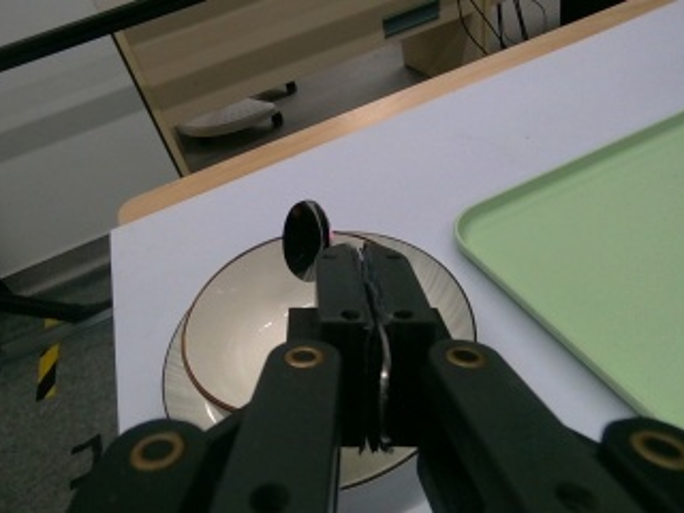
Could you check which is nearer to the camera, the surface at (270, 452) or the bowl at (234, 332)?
the surface at (270, 452)

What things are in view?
There is a black gripper, a shiny spoon, a pale bowl with a dark rim on a plate, and a green tray on a table.

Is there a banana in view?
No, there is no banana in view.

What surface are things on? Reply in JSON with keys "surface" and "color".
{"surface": "table", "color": "white"}

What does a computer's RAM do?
Holds data temporarily while in use

